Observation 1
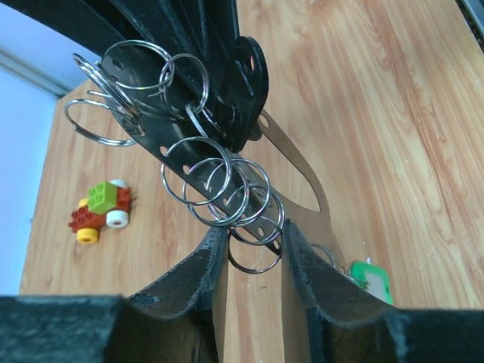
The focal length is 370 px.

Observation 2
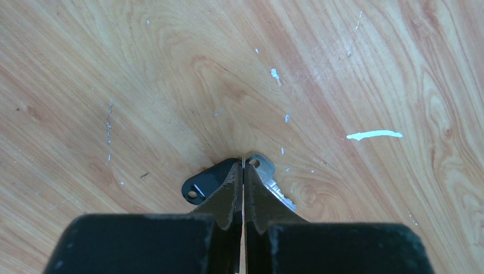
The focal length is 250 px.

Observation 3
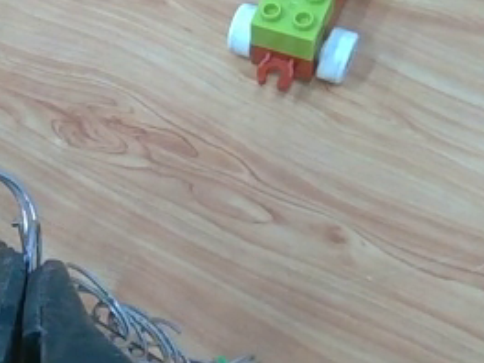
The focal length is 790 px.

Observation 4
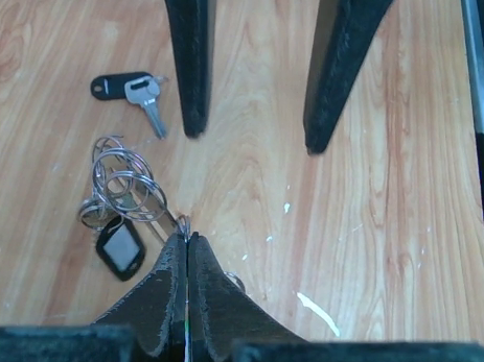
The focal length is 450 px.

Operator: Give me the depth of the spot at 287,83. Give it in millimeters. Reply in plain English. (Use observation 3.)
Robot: Maybe 411 millimeters.
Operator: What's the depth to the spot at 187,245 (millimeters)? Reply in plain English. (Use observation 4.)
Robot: Looks like 134 millimeters.
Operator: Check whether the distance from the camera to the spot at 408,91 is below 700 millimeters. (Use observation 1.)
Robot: yes
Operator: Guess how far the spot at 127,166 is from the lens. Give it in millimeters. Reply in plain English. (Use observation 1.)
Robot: The camera is 554 millimeters from the spot at 127,166.
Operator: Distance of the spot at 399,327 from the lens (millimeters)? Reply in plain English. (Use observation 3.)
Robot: Approximately 381 millimeters.
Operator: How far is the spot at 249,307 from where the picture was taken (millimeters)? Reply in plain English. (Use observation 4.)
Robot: It's roughly 90 millimeters from the lens.
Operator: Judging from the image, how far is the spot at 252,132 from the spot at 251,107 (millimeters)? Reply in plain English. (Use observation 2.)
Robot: roughly 15 millimeters
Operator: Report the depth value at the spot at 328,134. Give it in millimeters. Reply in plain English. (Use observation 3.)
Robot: About 421 millimeters.
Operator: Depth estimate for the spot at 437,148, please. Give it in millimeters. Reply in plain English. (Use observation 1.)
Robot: About 296 millimeters from the camera.
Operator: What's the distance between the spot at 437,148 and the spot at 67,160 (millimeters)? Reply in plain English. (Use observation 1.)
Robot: Roughly 604 millimeters in a straight line.
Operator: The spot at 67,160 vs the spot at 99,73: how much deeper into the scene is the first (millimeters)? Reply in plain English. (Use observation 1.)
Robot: That's about 556 millimeters.
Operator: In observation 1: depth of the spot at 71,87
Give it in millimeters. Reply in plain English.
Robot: 850 millimeters or so.
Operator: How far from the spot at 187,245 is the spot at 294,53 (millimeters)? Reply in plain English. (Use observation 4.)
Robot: That's roughly 278 millimeters.
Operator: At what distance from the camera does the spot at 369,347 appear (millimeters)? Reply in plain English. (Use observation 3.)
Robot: I'd estimate 378 millimeters.
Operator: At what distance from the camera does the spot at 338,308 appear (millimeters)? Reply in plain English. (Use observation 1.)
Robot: Roughly 69 millimeters.
